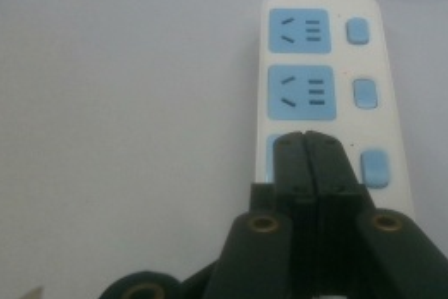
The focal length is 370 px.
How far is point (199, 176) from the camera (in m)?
0.20
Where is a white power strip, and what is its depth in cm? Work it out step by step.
Pixel: (325, 78)
Edges: (258, 105), (395, 105)
Size in pixels = 395 - 258 = 137 px
Real size ≈ 7.0 cm
Distance = focal length × real size / size in pixels = 370 × 7.0 / 137 = 18.9 cm
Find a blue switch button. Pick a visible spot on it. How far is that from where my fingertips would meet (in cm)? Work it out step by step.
Where the fingertips would meet: pixel (300, 159), depth ≈ 11.2 cm
Blue switch button: pixel (373, 158), depth ≈ 17.3 cm
Ahead = object depth - fingertip depth = 17.3 - 11.2 = 6.1 cm
Right of the fingertips ≈ 3.9 cm
Down from the fingertips ≈ 0.3 cm
Total distance = √(ahead² + right² + down²) = √(6.1² + 3.9² + 0.3²) = 7.2 cm
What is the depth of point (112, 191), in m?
0.19
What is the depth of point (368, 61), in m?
0.20
